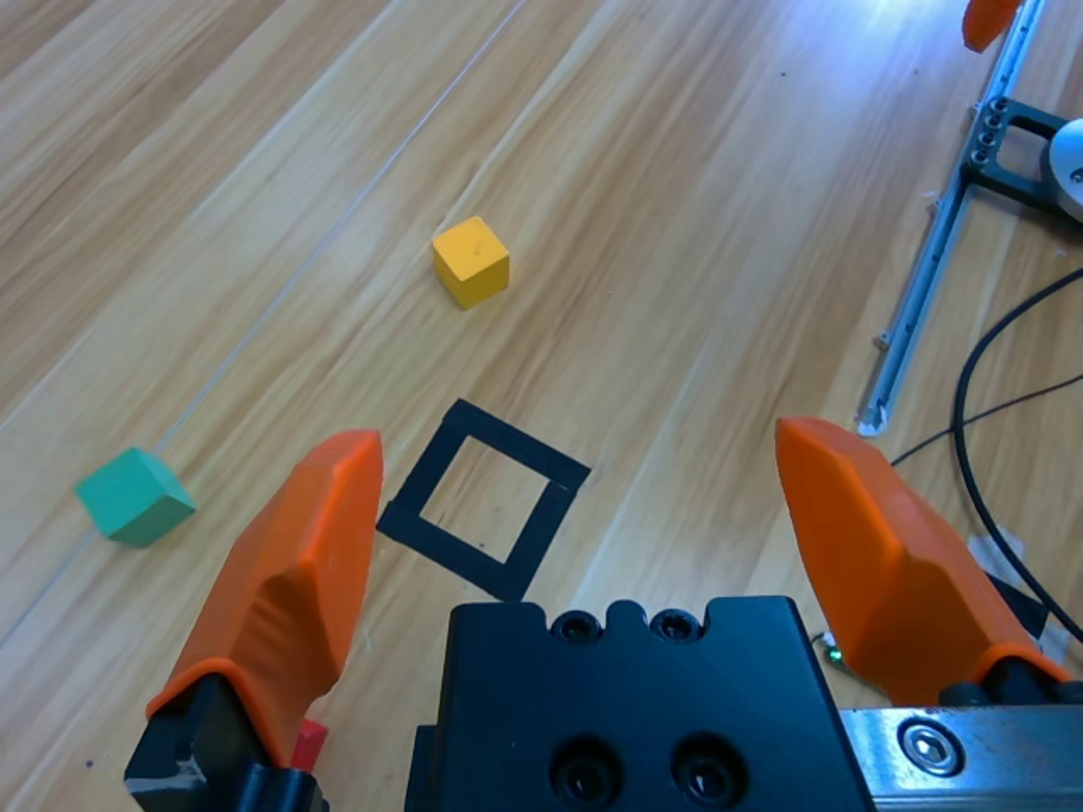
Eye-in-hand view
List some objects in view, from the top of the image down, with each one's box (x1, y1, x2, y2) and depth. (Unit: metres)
- metal rail: [858, 0, 1044, 436]; 0.465 m
- yellow cube: [433, 217, 511, 310]; 0.449 m
- green cube: [74, 448, 195, 546]; 0.384 m
- metal rail: [841, 705, 1083, 812]; 0.068 m

